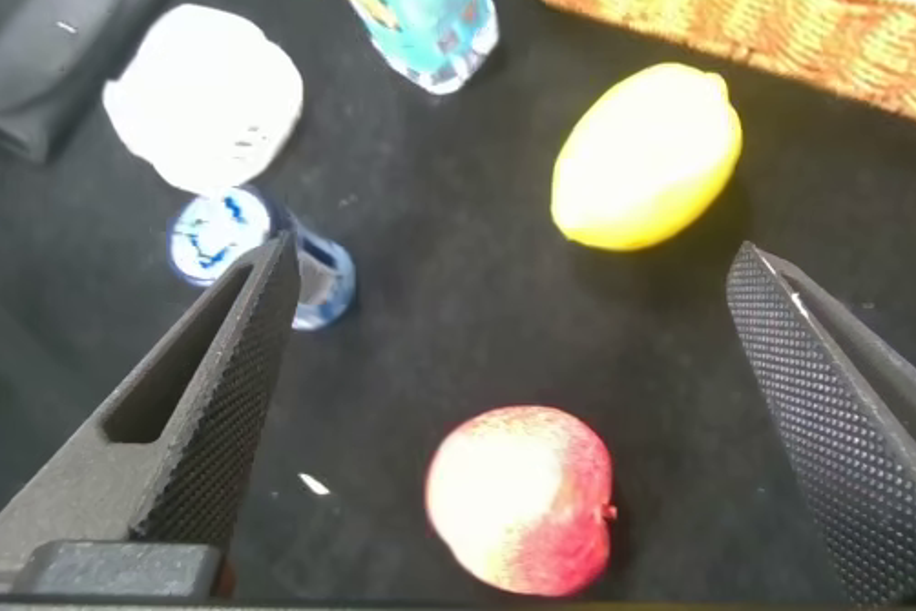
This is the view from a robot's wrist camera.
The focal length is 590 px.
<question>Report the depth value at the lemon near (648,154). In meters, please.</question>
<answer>0.232 meters</answer>
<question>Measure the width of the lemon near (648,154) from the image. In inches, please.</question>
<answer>3.4 inches</answer>
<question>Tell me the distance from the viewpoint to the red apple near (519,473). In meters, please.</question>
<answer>0.203 meters</answer>
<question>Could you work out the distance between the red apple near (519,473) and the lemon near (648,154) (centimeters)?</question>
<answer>13.1 centimeters</answer>
